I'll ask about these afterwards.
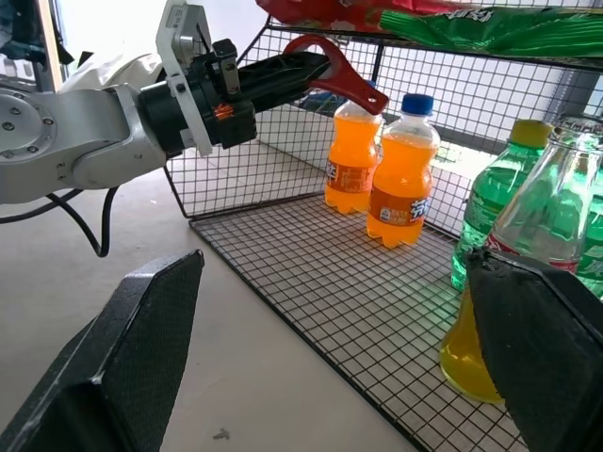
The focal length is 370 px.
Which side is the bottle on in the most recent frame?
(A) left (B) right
B

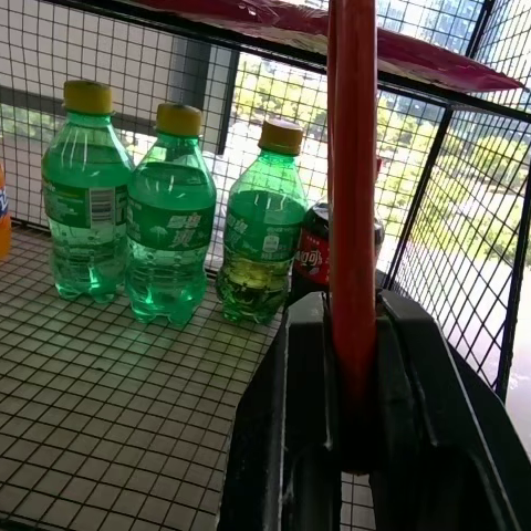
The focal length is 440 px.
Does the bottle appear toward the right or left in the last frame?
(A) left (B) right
A

